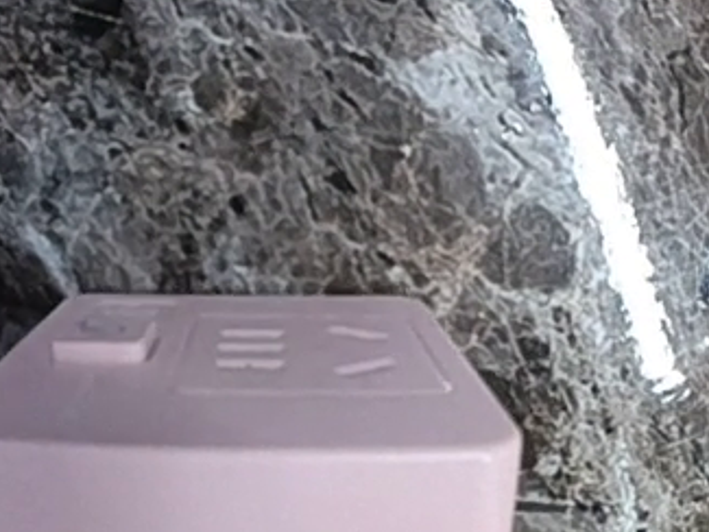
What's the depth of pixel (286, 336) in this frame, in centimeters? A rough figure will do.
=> It's about 10 centimeters away.
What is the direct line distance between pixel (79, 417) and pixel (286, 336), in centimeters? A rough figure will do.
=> About 4 centimeters.
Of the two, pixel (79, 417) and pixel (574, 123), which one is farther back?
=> Pixel (574, 123) is more distant.
